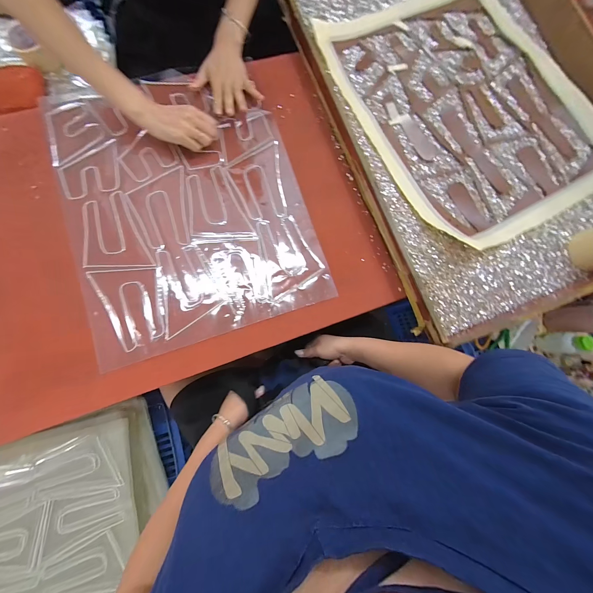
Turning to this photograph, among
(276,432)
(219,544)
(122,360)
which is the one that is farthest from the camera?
(122,360)

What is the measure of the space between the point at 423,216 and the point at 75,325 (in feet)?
2.258

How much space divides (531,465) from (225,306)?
43.7 centimetres

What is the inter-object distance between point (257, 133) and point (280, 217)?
0.638 ft

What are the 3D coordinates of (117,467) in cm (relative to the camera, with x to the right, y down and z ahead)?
(-40.0, 38.1, 57.8)

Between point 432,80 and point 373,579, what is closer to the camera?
point 373,579

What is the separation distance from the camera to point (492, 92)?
0.604 meters

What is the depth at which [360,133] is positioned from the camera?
0.542 metres

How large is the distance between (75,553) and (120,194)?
0.747 m

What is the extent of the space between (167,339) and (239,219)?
259 mm

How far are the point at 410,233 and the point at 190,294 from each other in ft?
1.461

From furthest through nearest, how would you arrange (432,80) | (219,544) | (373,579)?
1. (432,80)
2. (219,544)
3. (373,579)

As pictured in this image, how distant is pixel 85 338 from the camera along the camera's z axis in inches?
17.94

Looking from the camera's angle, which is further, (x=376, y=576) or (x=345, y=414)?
(x=345, y=414)

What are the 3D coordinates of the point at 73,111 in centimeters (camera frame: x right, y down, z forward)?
(-44.5, -36.9, 51.8)

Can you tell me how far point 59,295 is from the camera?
46.2cm

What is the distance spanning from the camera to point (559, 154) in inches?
23.08

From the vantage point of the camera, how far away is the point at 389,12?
60.6 cm

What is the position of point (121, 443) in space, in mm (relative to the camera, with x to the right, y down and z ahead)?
(-396, 332, 588)

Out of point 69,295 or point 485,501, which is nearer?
point 485,501

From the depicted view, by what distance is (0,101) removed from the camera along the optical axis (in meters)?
0.629

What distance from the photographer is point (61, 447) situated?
566 millimetres

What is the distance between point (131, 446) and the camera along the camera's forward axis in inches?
23.73
